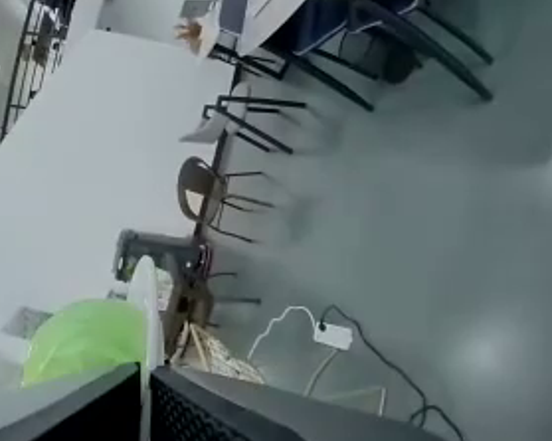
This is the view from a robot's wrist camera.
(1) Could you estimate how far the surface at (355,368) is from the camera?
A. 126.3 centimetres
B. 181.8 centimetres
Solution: A
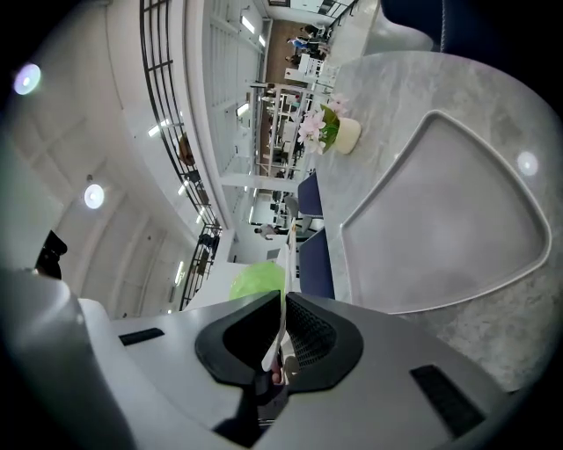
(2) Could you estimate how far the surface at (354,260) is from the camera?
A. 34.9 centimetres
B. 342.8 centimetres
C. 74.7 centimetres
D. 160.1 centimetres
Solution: A
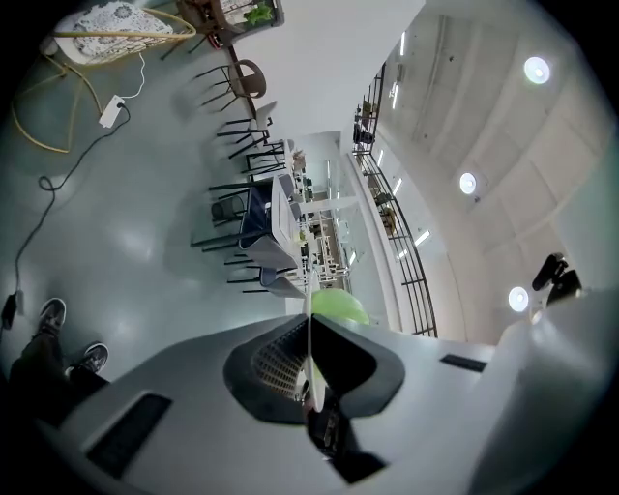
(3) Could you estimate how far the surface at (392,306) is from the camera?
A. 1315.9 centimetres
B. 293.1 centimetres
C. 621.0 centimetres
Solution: B
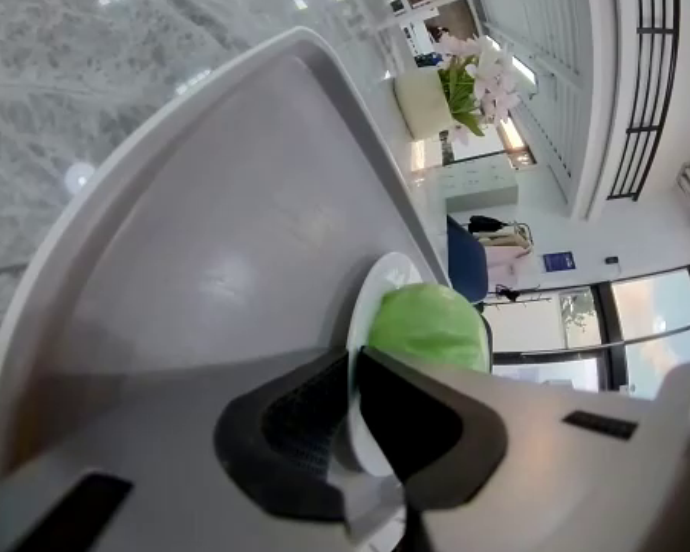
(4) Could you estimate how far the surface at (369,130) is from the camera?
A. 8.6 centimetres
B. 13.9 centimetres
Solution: B
